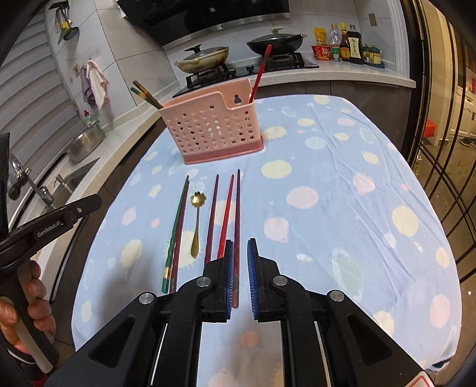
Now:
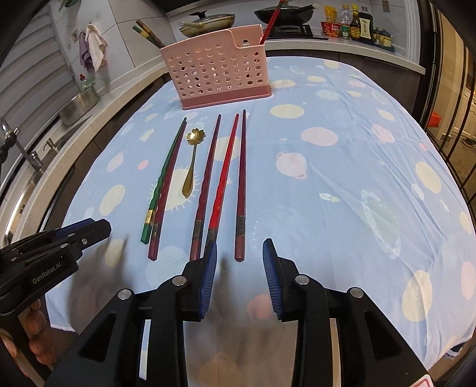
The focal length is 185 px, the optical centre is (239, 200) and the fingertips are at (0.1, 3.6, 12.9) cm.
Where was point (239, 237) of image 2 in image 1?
[235, 291]
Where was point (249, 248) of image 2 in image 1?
[241, 299]
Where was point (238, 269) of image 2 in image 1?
[234, 313]
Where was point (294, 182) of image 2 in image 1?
[277, 245]
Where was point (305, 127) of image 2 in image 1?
[291, 188]
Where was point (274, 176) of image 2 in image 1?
[262, 240]
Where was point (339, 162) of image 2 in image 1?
[316, 223]
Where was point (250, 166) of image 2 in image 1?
[243, 231]
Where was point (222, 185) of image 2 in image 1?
[222, 249]
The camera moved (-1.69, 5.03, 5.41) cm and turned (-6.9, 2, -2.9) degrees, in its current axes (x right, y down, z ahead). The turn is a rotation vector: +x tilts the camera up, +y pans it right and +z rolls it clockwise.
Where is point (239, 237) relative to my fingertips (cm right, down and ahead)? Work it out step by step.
Match in image 1: (235, 291)
Lens distortion: too large to triangulate
Estimated depth ~ 15.4 cm
Right of the camera ~ 0.1 cm
Down from the camera ~ 3.2 cm
From the fingertips = (right, down, depth) - fingertips = (0.1, 3.2, 15.4) - (0.1, 3.6, 12.9) = (0.0, -0.4, 2.5) cm
Between the fingers? no
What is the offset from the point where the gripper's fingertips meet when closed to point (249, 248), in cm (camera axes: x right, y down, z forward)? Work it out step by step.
Match in image 1: (241, 299)
Lens distortion: too large to triangulate
Estimated depth ~ 14.8 cm
Right of the camera ~ 0.8 cm
Down from the camera ~ 4.0 cm
From the fingertips = (right, down, depth) - fingertips = (0.8, 4.0, 14.8) - (0.1, 3.6, 12.9) = (0.7, 0.4, 1.9) cm
Between the fingers? no
